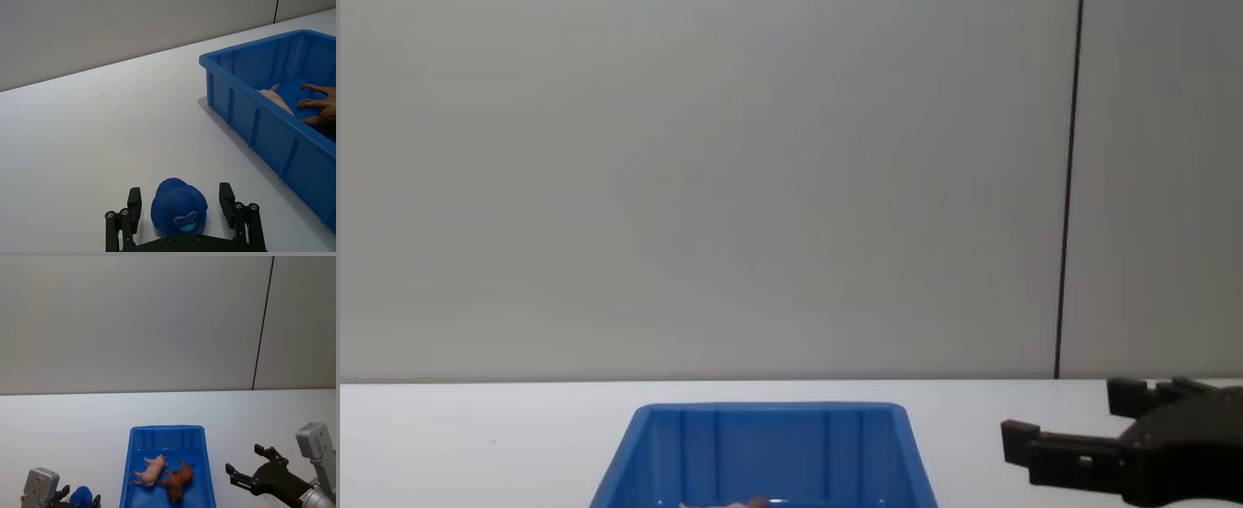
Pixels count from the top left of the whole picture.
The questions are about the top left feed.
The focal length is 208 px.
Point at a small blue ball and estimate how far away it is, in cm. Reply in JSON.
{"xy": [178, 206], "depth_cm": 13.8}
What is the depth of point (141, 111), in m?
0.302
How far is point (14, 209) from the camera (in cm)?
19.1
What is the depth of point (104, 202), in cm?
18.9
